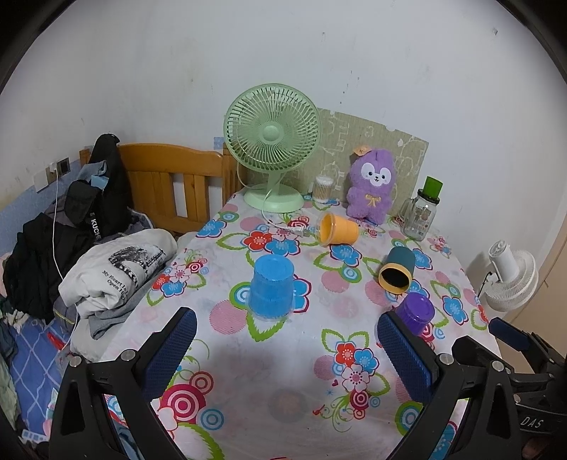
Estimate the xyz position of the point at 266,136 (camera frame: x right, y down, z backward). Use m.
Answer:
(-0.040, -0.235, -0.418)

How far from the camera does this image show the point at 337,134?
0.587m

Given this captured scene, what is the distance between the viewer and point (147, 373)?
0.058 metres

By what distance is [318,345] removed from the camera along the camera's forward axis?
0.284 metres

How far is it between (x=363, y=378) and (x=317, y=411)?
0.080 meters

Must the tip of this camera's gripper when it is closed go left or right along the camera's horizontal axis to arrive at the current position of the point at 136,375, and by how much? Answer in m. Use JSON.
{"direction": "left", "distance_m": 0.054}

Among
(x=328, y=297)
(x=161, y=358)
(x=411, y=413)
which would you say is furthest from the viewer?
(x=328, y=297)

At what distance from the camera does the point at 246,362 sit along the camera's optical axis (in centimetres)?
25.1

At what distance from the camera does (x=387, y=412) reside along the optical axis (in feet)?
0.654

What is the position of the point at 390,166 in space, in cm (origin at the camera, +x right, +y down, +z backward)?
(31.3, -24.1, -56.5)

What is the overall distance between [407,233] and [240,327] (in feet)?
1.750

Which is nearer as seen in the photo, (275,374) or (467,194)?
(275,374)

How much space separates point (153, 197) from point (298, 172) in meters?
0.617

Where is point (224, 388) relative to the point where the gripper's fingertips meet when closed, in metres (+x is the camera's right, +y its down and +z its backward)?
(-0.073, 0.137, -0.085)

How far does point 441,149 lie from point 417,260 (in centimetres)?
39.4

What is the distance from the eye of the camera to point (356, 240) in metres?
0.481

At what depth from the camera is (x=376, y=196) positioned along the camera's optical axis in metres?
0.569

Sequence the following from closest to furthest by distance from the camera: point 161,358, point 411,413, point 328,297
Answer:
point 161,358
point 411,413
point 328,297

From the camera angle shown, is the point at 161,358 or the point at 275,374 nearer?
the point at 161,358

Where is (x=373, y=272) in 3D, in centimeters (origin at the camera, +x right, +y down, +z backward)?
(18.5, 5.4, -43.0)

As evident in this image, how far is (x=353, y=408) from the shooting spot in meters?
0.208

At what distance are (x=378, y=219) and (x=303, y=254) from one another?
29.7 cm

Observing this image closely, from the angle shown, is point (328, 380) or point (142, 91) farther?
point (142, 91)

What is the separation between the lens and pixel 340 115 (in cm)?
55.1

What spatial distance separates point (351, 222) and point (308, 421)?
40.2 centimetres

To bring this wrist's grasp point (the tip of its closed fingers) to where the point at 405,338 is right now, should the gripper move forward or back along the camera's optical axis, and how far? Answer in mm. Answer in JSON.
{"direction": "back", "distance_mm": 48}

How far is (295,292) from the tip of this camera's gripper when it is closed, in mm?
237
